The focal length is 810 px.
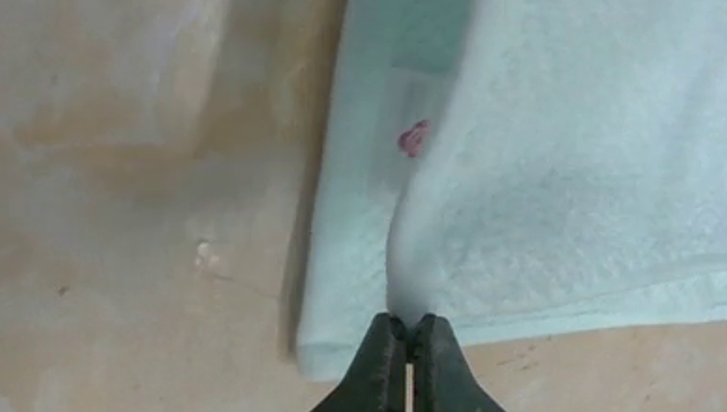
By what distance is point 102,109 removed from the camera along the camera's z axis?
147 mm

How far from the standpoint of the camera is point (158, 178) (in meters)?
0.157

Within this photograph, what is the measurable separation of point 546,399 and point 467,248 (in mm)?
94

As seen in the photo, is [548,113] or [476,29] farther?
[548,113]

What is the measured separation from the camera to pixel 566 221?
0.197 metres

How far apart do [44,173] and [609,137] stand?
0.423ft

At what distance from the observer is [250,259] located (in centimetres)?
17.5

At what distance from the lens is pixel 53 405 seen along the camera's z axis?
0.164 metres

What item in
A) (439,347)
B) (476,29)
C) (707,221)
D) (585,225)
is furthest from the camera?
(707,221)

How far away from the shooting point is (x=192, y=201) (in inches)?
6.40

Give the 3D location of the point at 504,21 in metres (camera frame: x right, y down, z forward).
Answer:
(0.027, -0.035, 0.152)

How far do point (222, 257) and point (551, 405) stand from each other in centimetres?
13.1

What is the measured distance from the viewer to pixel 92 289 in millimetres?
159

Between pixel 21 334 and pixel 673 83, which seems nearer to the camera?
pixel 21 334

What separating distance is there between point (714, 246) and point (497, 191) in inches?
3.95

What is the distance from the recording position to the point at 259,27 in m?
0.156

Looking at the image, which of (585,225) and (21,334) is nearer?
(21,334)

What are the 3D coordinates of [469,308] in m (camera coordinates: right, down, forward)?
(0.024, 0.023, 0.183)

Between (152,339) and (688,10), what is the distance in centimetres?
14.6

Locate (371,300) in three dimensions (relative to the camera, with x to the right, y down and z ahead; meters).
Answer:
(0.002, 0.023, 0.192)

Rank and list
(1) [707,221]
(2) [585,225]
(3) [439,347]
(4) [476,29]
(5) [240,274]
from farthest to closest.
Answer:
(1) [707,221] → (2) [585,225] → (5) [240,274] → (4) [476,29] → (3) [439,347]

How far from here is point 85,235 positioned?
154 mm

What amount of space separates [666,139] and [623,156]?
0.67 inches
